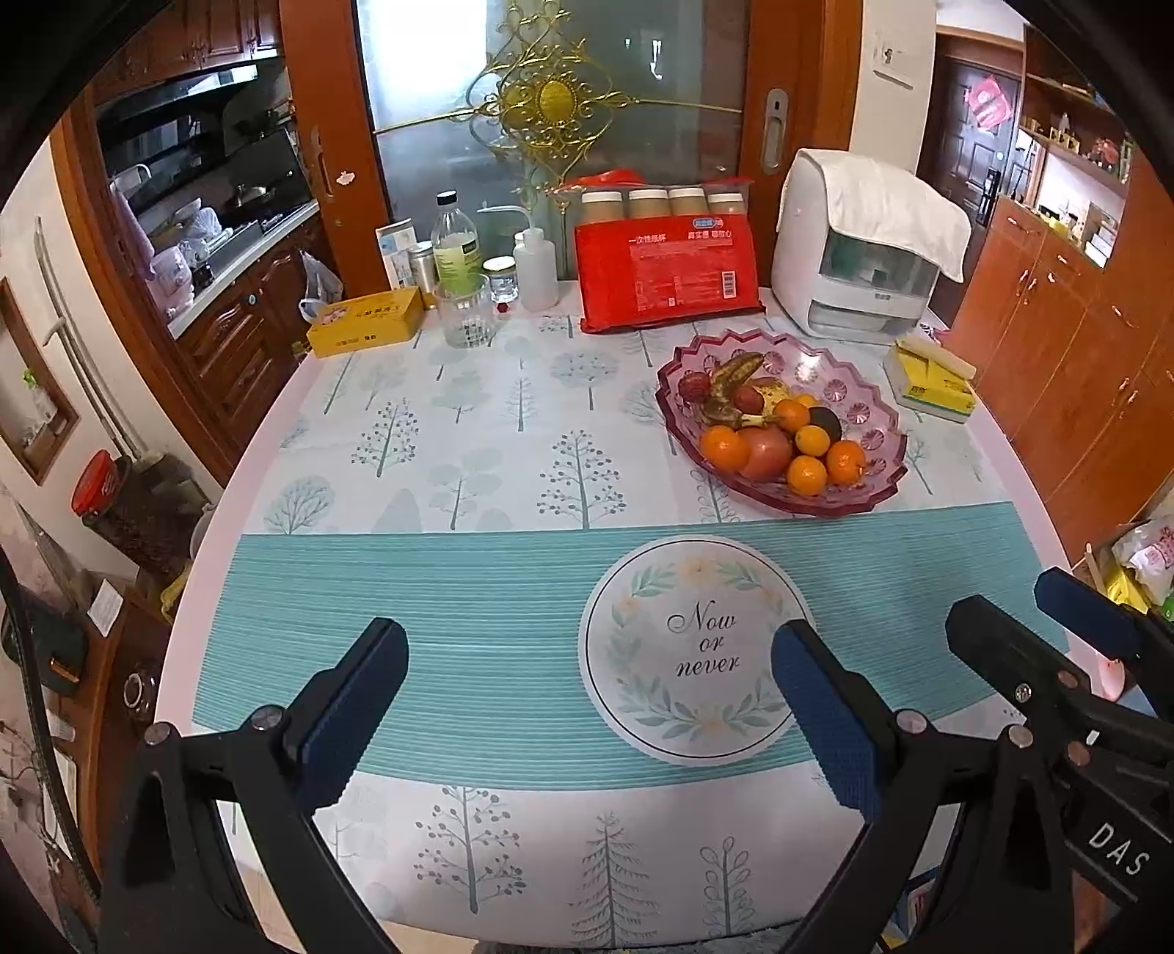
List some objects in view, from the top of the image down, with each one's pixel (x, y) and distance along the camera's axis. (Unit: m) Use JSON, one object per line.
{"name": "white cloth", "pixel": [869, 199], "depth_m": 0.413}
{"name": "small glass jar", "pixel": [691, 200], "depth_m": 0.530}
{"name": "small glass jar", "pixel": [643, 203], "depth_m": 0.518}
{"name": "small glass jar", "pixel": [728, 203], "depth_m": 0.541}
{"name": "small glass jar", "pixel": [596, 206], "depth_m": 0.506}
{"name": "white countertop appliance", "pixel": [863, 246], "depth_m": 0.480}
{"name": "white squeeze bottle", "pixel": [457, 254], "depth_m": 0.595}
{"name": "white squeeze bottle", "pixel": [534, 255], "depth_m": 0.595}
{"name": "small glass jar", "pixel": [500, 271], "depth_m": 0.643}
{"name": "red plastic package", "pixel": [632, 273], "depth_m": 0.551}
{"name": "yellow cardboard box", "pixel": [378, 319], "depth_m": 0.599}
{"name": "clear glass cup", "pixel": [468, 320], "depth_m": 0.579}
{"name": "yellow cardboard box", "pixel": [913, 377], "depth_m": 0.492}
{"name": "pink glass fruit bowl", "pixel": [861, 409], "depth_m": 0.446}
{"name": "orange fruit", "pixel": [792, 415], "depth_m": 0.406}
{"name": "orange fruit", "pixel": [812, 440], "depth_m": 0.391}
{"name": "orange fruit", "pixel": [721, 445], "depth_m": 0.384}
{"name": "orange fruit", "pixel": [844, 460], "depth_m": 0.382}
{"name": "orange fruit", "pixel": [807, 475], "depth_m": 0.389}

